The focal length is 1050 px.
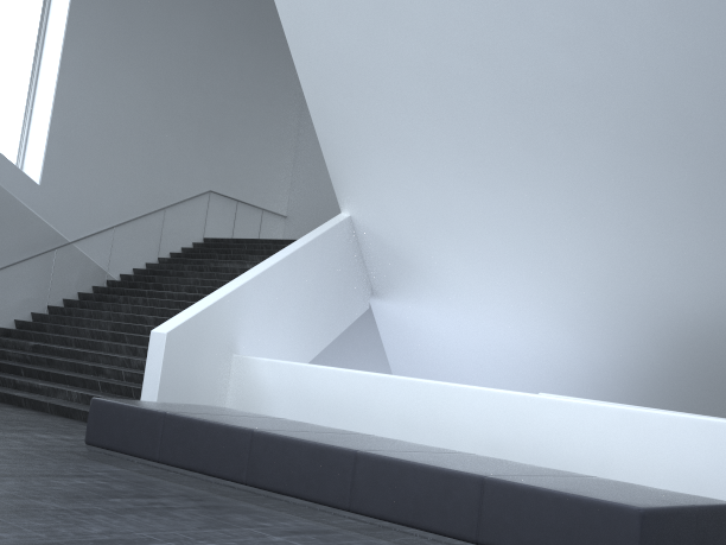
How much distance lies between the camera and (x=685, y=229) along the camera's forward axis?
1232 centimetres

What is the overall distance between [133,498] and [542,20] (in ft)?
22.5

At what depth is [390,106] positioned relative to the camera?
15026 mm

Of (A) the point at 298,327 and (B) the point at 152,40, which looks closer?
(A) the point at 298,327

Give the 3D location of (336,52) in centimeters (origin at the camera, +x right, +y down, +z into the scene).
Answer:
(-38, -316, 1507)

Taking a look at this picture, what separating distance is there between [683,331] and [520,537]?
791cm

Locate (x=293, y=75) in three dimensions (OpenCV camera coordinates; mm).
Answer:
(-1794, -5109, 27264)

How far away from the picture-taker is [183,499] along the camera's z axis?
26.8 ft

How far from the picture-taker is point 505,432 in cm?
1132

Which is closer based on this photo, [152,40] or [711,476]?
[711,476]

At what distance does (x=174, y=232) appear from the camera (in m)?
23.5

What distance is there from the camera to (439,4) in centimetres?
1266

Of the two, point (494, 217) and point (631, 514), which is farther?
point (494, 217)

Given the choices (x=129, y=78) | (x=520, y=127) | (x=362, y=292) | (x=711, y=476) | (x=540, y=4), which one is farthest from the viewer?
(x=129, y=78)

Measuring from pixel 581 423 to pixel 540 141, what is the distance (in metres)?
4.00

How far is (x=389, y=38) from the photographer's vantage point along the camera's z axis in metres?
13.9

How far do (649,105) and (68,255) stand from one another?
1297 centimetres

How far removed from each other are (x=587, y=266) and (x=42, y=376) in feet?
26.9

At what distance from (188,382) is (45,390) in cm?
278

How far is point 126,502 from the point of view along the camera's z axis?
25.2 feet

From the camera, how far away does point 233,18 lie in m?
24.8

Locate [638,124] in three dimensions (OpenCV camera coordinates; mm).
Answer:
(3090, -1661, 11623)

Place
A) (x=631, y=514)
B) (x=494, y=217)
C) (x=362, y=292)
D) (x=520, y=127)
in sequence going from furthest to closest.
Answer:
1. (x=362, y=292)
2. (x=494, y=217)
3. (x=520, y=127)
4. (x=631, y=514)
